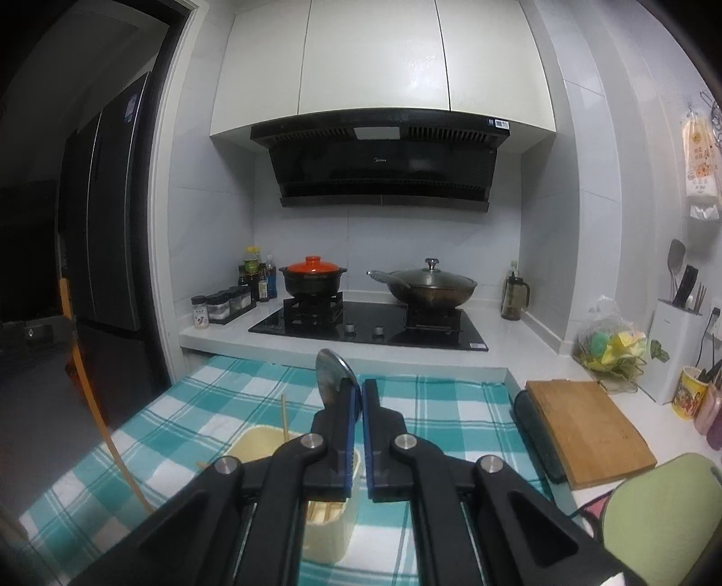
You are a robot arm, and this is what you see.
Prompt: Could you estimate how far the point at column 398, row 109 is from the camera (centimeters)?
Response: Depth: 69.0 centimeters.

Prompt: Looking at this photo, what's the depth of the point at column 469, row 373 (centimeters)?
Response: Around 65.9 centimeters.

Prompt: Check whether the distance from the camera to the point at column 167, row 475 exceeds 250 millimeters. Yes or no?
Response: yes

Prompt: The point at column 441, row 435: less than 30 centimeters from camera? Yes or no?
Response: no

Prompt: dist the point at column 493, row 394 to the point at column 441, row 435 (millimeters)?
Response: Around 219 millimeters, point to point.

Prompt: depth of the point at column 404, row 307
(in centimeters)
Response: 112.7 centimeters from the camera.

